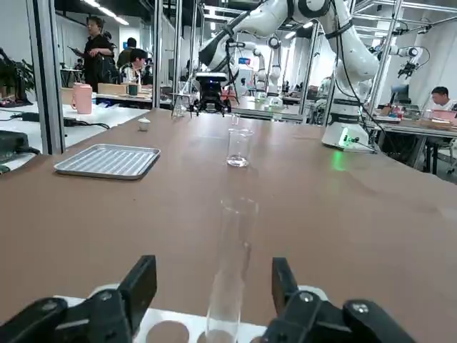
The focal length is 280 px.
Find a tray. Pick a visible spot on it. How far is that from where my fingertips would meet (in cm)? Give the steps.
Where the fingertips would meet: at (215, 265), depth ≈ 15.6 cm
Tray: at (108, 161), depth ≈ 72.1 cm
Ahead = object depth - fingertip depth = 72.1 - 15.6 = 56.5 cm
Right of the fingertips ≈ -30.7 cm
Down from the fingertips ≈ -8.8 cm
Total distance = √(ahead² + right² + down²) = √(56.5² + (-30.7)² + (-8.8)²) = 64.9 cm
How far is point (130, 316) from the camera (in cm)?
11.0
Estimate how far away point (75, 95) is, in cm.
144.9
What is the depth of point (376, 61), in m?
1.074
